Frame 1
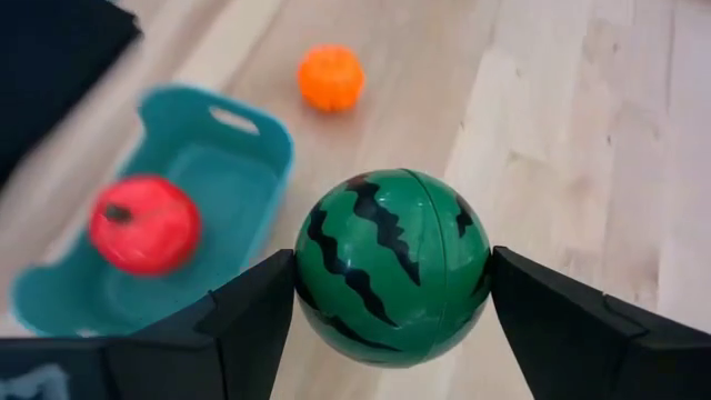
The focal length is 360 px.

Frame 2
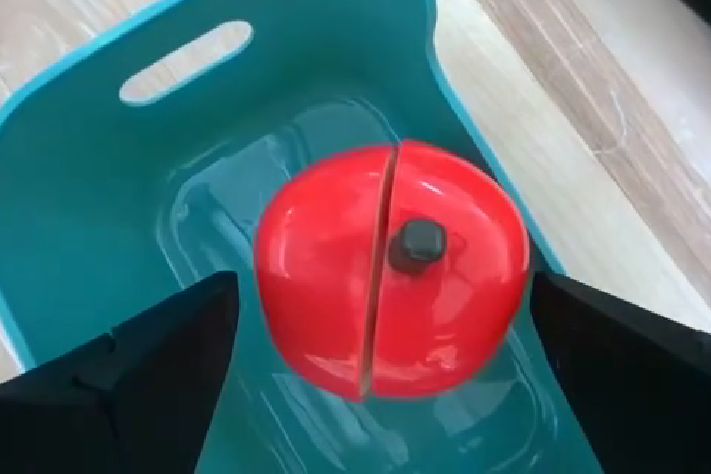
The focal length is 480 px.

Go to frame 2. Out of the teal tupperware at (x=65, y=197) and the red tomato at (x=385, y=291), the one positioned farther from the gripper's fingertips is the teal tupperware.
